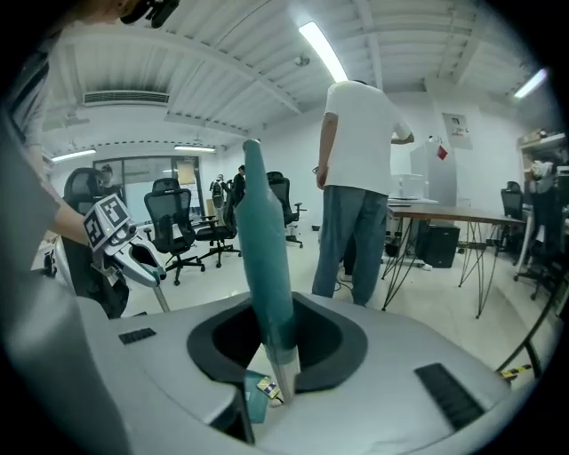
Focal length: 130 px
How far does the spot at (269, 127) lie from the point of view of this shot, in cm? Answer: Looks like 301.2 centimetres.
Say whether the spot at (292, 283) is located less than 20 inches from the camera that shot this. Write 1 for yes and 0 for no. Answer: 0
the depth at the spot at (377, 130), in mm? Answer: It's about 528 millimetres away.
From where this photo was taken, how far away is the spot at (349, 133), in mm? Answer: The depth is 572 millimetres.
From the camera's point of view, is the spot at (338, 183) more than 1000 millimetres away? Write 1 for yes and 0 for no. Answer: 0
